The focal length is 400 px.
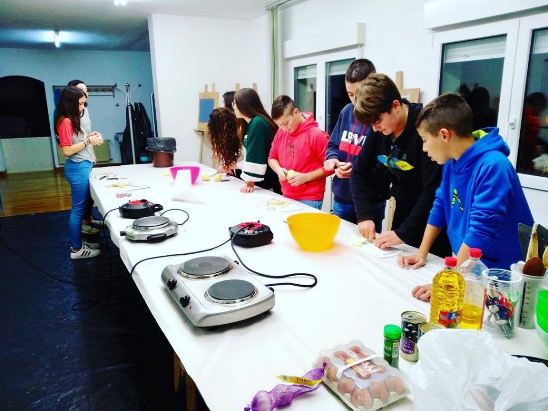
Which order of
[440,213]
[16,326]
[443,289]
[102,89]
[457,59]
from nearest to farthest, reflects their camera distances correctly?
[443,289] → [440,213] → [16,326] → [457,59] → [102,89]

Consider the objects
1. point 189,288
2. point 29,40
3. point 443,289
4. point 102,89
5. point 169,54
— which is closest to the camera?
point 443,289

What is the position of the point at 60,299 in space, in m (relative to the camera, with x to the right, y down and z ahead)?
(-1.44, 0.64, 2.68)

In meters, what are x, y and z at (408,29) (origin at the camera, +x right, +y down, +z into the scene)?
(1.06, -1.39, 3.15)

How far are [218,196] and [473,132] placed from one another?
1.55 meters

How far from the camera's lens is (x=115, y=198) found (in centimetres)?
244

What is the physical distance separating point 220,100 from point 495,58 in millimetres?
3599

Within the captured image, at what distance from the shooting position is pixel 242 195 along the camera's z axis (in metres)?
2.50

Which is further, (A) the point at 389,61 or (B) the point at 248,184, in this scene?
(A) the point at 389,61

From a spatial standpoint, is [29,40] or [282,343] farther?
[29,40]

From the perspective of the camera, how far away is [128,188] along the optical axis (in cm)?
272

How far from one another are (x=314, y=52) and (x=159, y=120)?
2314 millimetres

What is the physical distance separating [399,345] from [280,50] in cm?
463

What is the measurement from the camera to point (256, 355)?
0.88m

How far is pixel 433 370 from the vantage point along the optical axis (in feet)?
2.08

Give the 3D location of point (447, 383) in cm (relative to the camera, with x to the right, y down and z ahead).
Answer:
(27, 28, 62)

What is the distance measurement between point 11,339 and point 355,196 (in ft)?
6.67

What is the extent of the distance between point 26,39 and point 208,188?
6153 millimetres

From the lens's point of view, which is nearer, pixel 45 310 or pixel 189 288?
pixel 189 288

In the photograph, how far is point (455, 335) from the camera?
25.5 inches

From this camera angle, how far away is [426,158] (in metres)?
1.54

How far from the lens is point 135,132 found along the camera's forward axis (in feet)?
19.7

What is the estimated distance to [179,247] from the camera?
1563mm
